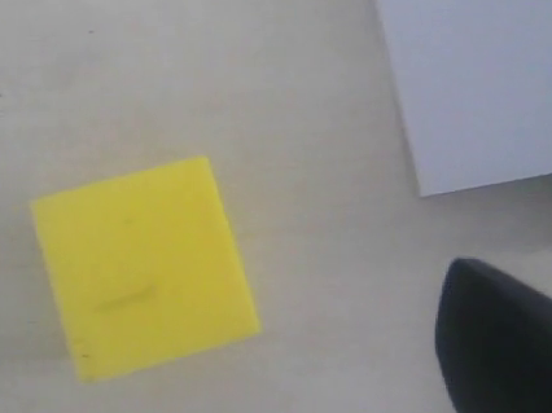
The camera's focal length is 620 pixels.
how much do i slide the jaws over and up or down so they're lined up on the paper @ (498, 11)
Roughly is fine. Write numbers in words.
Twelve centimetres right, then five centimetres up
